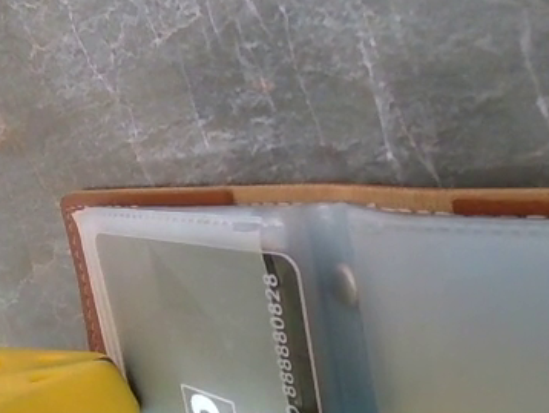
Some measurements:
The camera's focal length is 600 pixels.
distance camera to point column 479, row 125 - 7cm
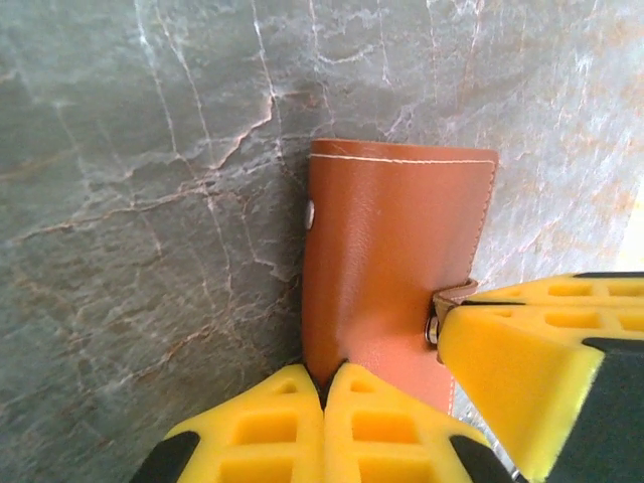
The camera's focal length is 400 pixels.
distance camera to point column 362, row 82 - 10cm
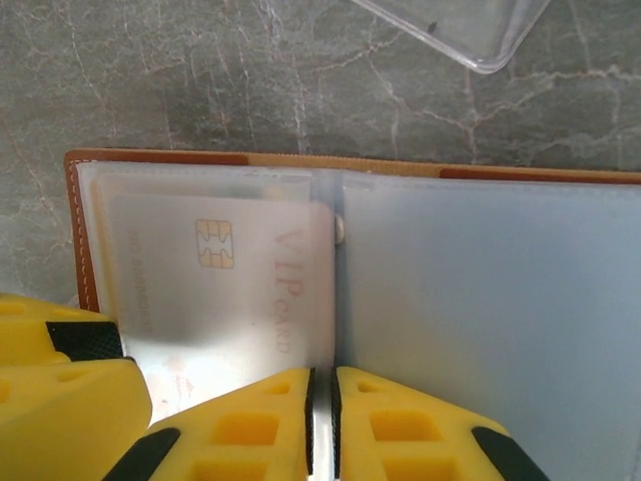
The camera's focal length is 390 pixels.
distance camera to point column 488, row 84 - 7cm
